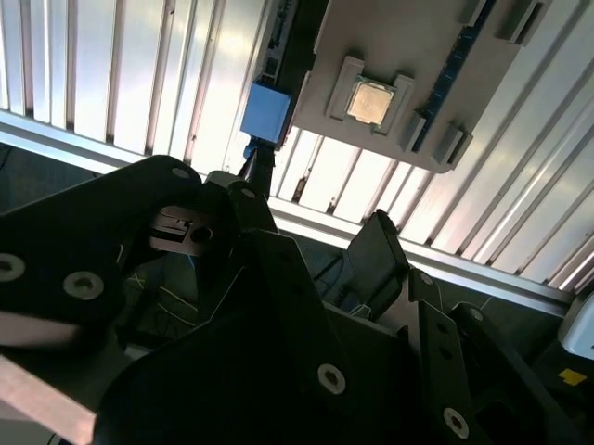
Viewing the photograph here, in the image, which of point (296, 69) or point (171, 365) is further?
point (296, 69)

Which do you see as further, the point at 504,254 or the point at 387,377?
the point at 504,254

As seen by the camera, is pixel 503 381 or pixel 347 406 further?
pixel 503 381

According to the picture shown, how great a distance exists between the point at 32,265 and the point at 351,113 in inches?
11.80

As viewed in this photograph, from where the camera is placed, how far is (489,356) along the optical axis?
106 mm

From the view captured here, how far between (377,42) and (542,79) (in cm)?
15.3

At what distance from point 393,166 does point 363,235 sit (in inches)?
9.54

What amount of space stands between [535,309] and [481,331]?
432mm

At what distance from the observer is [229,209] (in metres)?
0.109

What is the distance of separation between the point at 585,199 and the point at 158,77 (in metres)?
0.446

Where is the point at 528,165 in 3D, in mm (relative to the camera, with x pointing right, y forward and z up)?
(232, 363, 54)

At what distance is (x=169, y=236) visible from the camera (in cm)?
10.3

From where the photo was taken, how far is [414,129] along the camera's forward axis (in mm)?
325

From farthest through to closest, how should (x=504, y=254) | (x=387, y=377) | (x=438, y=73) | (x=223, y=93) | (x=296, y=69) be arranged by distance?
(x=504, y=254) > (x=223, y=93) > (x=438, y=73) > (x=296, y=69) > (x=387, y=377)

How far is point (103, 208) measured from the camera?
3.22 inches

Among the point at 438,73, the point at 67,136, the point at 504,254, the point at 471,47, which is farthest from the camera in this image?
the point at 504,254

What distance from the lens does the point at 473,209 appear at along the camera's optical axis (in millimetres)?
393

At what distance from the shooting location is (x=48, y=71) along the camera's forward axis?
1.111 feet

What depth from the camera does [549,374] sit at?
160.3 cm

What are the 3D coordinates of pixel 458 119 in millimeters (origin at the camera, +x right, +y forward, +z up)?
(151, 337, 93)

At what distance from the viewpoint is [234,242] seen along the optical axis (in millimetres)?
103

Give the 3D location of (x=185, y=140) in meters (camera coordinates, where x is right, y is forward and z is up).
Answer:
(-0.111, 0.369, 0.080)

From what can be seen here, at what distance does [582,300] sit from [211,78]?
46.9 cm
